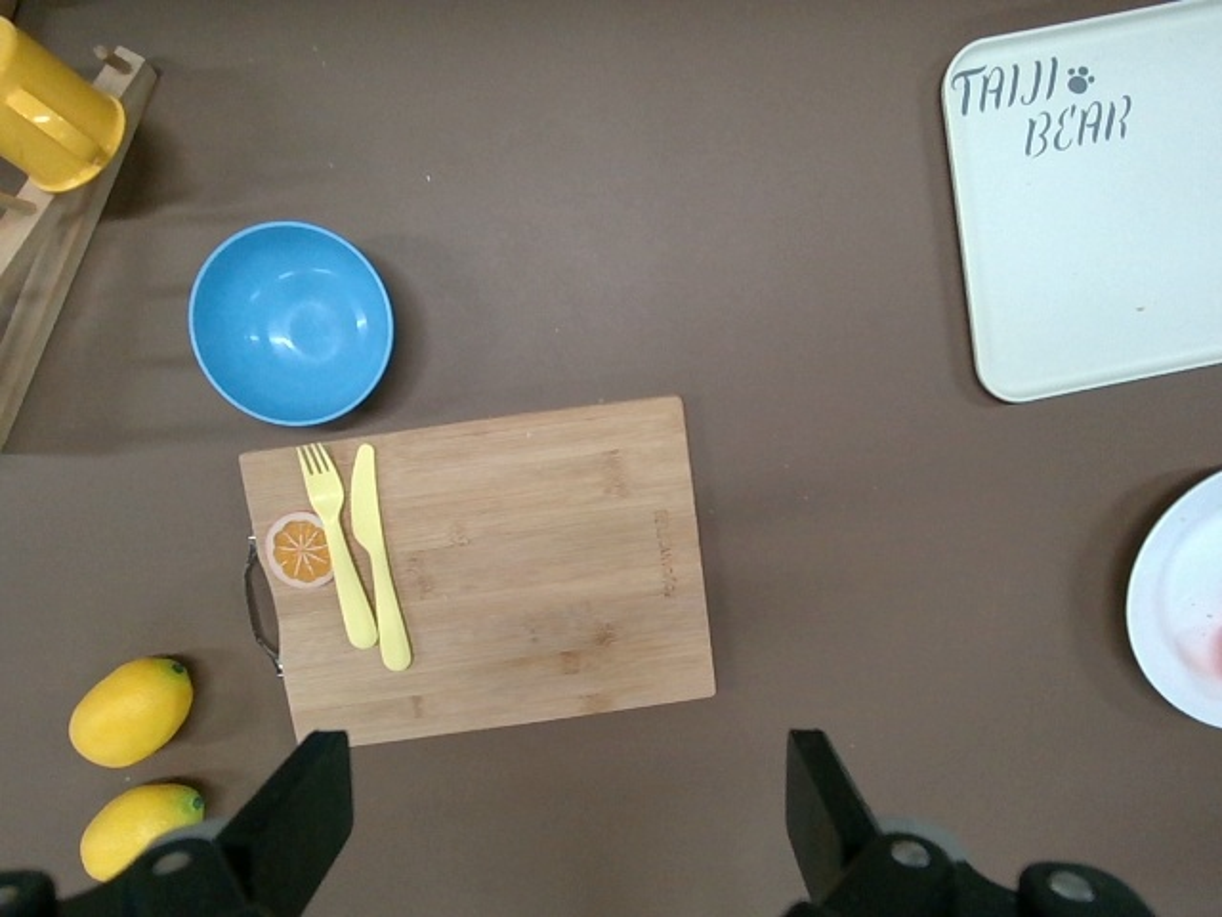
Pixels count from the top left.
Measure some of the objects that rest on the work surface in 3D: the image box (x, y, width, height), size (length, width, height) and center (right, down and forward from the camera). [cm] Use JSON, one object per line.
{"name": "yellow lemon", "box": [69, 657, 124, 111], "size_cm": [7.2, 6.2, 6.0], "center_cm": [-34.5, 18.1, 54.6]}
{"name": "blue bowl", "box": [189, 222, 204, 204], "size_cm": [13.3, 12.6, 4.9], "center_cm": [-21.9, -9.3, 52.4]}

